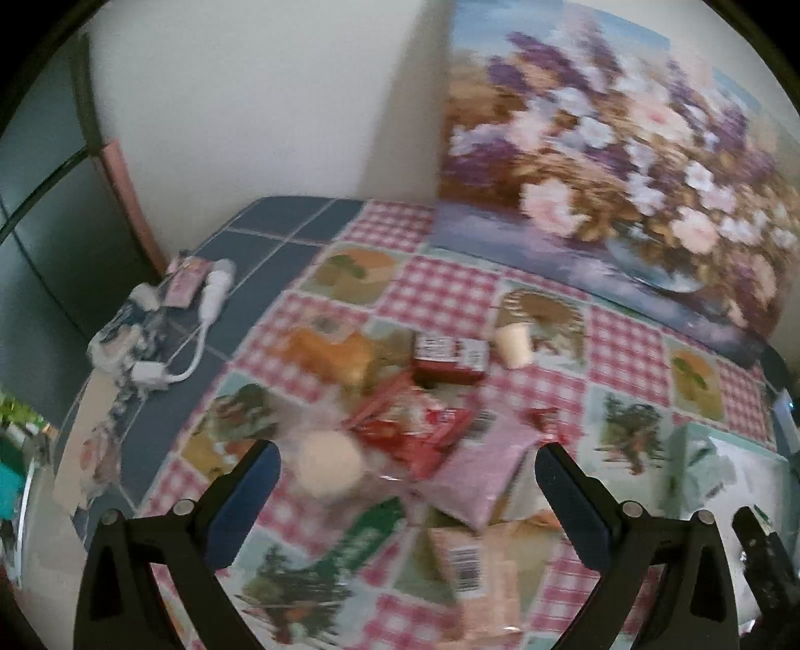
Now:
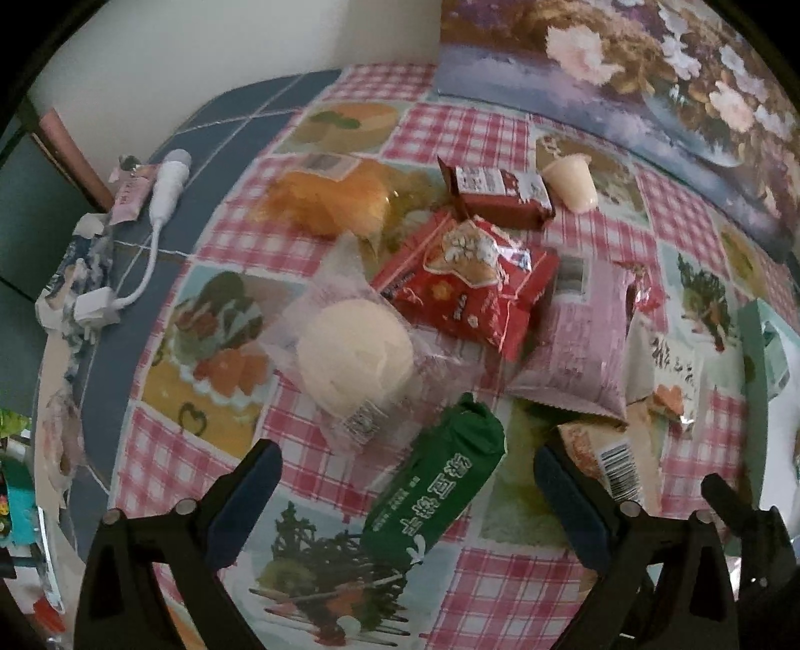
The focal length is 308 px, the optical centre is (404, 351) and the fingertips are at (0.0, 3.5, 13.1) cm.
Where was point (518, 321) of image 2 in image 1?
[431, 457]
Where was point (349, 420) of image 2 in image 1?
[320, 499]
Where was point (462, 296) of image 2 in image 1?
[398, 438]
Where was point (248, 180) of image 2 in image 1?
[277, 310]
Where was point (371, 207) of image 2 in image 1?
[353, 369]
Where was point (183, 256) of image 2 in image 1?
[223, 359]
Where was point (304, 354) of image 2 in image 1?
[301, 455]
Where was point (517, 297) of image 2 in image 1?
[434, 442]
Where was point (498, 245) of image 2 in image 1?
[425, 408]
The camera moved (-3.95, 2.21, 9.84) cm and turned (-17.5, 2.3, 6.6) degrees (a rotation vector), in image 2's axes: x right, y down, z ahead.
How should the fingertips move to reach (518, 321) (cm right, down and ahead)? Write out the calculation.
Same point in image 1: (431, 457)
Lens distortion: small
With the camera's turn undone = (431, 457) rotated by (17.5, -2.3, -6.6) degrees = (423, 356)
Parallax in x = 423 - 518 = -95 px
Pixels from centre = 423 - 404 = 19 px
Depth = (focal length · move right - pixels from centre · move ahead) / parallax = (308 · (-3.95) - 19 · 9.84) / (-95) = (-1216.6 - 186.96) / (-95) = -1403.56 / (-95) = 14.8 cm
Right of the camera ≈ 5.8 cm
Down from the camera ≈ -1.5 cm
Offset = (right, down, depth) - fingertips = (5.8, -1.5, 14.8) - (0.0, 3.5, 13.1) = (5.8, -5.0, 1.7) cm
Between the fingers? no
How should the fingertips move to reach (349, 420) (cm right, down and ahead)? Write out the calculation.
Same point in image 1: (320, 499)
Lens distortion: too large to triangulate
Estimated depth ≈ 12.9 cm
Right of the camera = (x - centre x) · depth / focal length = (349 - 404) · 12.9 / 308 = -2.3 cm
Down from the camera = (y - centre y) · depth / focal length = (420 - 351) · 12.9 / 308 = 2.9 cm
Offset = (right, down, depth) - fingertips = (-2.3, 2.9, 12.9) - (0.0, 3.5, 13.1) = (-2.3, -0.6, -0.2) cm
Between the fingers? maybe
